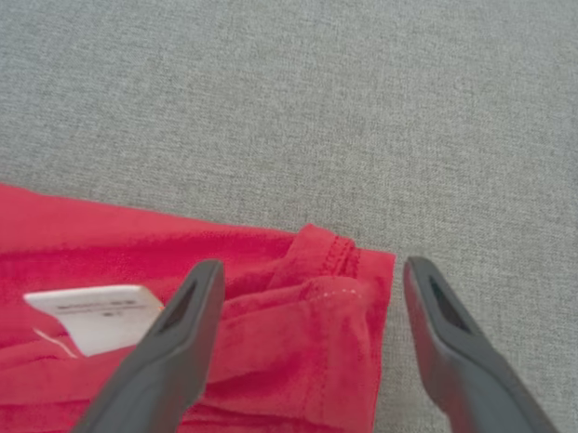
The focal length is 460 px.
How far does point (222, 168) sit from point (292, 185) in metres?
0.03

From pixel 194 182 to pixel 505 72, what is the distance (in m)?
0.17

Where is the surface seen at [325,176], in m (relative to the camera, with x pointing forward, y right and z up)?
(0.192, 0.015, 0.017)

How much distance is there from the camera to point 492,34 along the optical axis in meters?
0.24

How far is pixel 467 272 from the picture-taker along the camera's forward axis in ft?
0.58

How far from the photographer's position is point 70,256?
16.1 cm

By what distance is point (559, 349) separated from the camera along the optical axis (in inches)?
6.48

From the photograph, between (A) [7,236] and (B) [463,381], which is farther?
(A) [7,236]

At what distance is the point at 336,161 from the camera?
0.643 feet

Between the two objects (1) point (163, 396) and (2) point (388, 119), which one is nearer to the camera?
(1) point (163, 396)

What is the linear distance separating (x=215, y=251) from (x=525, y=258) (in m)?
0.12

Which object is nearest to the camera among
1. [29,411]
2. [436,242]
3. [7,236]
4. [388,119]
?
[29,411]

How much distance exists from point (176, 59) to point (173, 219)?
84 millimetres

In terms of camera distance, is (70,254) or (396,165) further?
(396,165)

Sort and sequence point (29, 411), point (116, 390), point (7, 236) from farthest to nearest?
1. point (7, 236)
2. point (29, 411)
3. point (116, 390)

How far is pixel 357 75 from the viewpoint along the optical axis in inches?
8.67

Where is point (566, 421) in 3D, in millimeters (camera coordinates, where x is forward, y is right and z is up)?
(153, 102, -75)

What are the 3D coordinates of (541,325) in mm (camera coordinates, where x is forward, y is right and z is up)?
(168, 99, -43)

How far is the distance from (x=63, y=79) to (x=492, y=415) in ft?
0.68

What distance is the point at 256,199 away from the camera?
184 millimetres

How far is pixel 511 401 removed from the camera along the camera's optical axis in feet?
0.22

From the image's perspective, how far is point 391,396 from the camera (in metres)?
0.15

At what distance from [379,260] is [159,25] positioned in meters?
0.15
